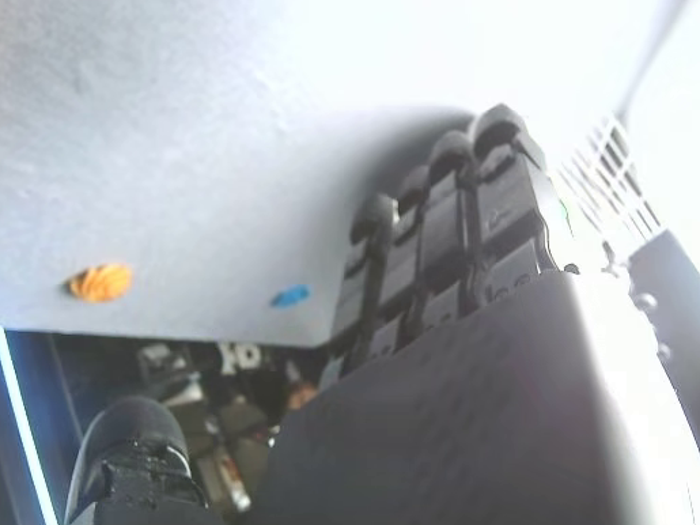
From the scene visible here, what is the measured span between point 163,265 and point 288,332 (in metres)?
0.447

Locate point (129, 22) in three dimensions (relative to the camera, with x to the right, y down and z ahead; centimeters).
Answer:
(-9.0, -9.8, 19.2)

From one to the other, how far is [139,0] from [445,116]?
10.04 inches

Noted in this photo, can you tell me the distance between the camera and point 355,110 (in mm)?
316

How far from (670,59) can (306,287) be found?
500 mm

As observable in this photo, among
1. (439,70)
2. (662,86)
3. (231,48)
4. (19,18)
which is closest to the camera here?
(19,18)

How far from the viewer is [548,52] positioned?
373mm

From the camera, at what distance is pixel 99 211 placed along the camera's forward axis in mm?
287

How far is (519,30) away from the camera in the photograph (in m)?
0.327

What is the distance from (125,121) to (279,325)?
1.739 feet

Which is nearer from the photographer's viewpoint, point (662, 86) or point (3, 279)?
point (3, 279)

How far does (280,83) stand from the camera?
0.858 ft

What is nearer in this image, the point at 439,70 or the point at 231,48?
the point at 231,48

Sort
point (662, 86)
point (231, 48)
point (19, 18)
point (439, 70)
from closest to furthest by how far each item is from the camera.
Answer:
point (19, 18), point (231, 48), point (439, 70), point (662, 86)

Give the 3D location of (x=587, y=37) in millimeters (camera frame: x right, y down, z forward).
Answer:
(205, -194, 383)

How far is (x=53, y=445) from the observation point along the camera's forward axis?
556mm

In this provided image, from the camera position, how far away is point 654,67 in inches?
19.26

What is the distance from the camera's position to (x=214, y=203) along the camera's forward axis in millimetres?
338

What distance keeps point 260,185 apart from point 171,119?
0.331 ft

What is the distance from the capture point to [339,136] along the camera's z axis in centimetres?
33.3

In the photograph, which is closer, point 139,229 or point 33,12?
point 33,12

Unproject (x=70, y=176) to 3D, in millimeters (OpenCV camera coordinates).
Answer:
(-150, -46, 250)

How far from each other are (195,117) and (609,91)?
0.476 metres
